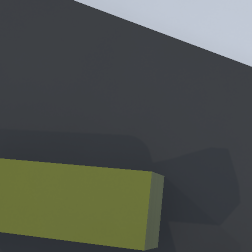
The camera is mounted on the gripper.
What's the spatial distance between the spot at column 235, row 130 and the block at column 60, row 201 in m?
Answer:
About 0.066 metres.
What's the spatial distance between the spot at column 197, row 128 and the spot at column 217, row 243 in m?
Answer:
About 0.040 metres.
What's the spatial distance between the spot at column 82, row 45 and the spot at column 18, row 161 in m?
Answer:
About 0.054 metres.
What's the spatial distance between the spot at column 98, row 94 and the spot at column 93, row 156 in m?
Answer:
About 0.024 metres.
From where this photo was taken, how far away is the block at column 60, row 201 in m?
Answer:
About 0.177 metres.
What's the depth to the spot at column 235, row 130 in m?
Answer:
About 0.183 metres.
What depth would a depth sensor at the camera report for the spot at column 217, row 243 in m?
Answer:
About 0.179 metres.
